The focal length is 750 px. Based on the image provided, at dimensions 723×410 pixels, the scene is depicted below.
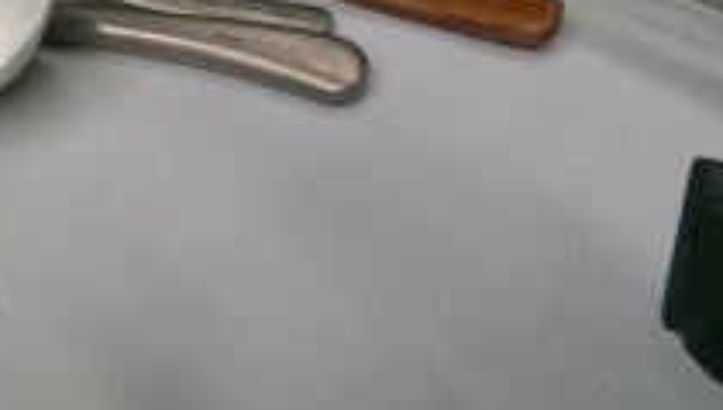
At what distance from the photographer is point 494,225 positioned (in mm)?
158

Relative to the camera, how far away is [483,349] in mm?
143

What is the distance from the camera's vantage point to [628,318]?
5.76 inches

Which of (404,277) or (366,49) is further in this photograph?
(366,49)

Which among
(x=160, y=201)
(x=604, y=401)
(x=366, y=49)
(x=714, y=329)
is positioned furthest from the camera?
(x=366, y=49)

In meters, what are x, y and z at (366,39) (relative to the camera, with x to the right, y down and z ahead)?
(0.001, -0.042, 0.191)

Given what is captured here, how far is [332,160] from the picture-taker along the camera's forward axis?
16.8 centimetres

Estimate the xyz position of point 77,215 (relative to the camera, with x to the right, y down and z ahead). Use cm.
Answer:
(-6.3, 0.3, 16.0)

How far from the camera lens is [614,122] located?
17.3cm

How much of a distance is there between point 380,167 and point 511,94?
1.45 inches

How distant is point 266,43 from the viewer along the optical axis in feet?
0.59

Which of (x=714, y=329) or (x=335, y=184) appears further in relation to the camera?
(x=335, y=184)

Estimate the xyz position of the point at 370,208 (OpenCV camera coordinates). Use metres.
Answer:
(0.001, 0.000, 0.161)

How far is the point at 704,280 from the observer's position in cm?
8.5

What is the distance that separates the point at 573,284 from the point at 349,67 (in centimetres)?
6.8

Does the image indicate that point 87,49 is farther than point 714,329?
Yes

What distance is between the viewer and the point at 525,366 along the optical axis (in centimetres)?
14.1

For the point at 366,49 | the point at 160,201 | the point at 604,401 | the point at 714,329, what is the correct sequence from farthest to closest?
the point at 366,49
the point at 160,201
the point at 604,401
the point at 714,329

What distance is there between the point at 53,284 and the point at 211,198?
3.8cm

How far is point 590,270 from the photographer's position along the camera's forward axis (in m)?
0.15

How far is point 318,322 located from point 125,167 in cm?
5.9

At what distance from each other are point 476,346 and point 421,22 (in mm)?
87
